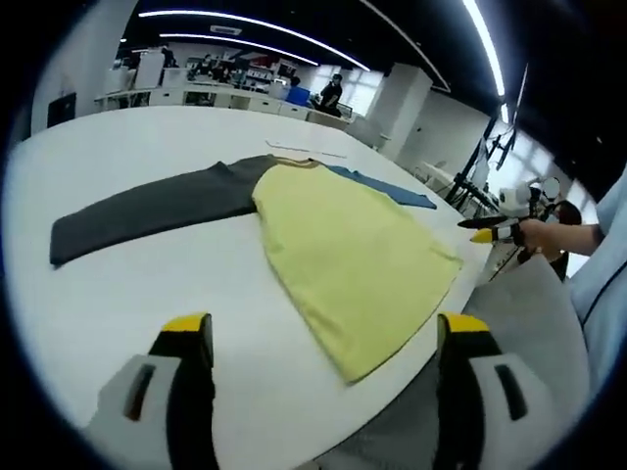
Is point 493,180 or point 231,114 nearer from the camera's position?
point 231,114

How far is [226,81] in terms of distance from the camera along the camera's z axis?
4.021 m

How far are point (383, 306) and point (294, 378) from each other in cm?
12.9

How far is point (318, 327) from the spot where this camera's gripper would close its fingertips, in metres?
0.062

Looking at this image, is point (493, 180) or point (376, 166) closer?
point (376, 166)

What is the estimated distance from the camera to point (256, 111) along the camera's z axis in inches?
79.18

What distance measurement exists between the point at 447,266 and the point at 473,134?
498.9 cm

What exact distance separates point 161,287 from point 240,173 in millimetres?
254

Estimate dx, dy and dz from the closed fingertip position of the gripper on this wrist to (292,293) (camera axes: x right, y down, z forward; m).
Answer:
(-0.027, 0.011, 0.070)

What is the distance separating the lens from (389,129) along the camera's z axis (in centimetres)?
386.0

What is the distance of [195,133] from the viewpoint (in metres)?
0.456

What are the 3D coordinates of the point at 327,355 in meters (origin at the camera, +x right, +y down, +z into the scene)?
(0.004, 0.108, 0.155)

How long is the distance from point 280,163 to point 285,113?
2.235 meters

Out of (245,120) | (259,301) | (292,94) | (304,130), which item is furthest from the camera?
(292,94)

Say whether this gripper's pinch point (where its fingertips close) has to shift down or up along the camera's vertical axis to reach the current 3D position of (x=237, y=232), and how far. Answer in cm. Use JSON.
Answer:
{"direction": "up", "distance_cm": 4.8}

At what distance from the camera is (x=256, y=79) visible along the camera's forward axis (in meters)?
4.443

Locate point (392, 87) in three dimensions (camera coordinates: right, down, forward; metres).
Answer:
(1.540, -3.154, 3.587)

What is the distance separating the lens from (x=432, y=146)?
165.52 inches

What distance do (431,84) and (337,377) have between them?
5433 mm

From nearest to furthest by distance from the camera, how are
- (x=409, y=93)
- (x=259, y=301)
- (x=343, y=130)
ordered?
(x=259, y=301), (x=343, y=130), (x=409, y=93)

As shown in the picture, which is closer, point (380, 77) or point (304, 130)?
point (304, 130)

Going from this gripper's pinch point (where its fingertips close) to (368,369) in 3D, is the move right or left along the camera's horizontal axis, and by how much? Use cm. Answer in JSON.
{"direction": "right", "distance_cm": 4.3}

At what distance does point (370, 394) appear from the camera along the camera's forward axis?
5.18 inches

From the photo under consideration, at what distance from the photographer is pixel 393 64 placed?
360.2cm

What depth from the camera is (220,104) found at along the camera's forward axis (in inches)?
142.32

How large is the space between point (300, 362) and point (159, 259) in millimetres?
167

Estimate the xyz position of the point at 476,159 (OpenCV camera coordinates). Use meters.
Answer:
(0.819, -0.378, 0.827)
